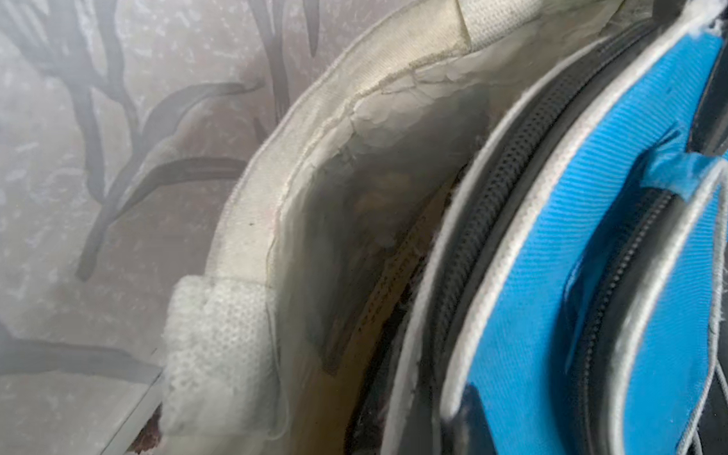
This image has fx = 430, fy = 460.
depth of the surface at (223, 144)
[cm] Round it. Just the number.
45
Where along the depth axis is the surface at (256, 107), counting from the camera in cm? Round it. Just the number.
46
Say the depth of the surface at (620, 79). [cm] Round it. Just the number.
9
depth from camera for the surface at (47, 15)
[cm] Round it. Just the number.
30
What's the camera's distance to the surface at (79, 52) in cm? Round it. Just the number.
32
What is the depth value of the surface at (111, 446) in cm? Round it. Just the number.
50
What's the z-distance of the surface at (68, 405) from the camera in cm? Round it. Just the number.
45
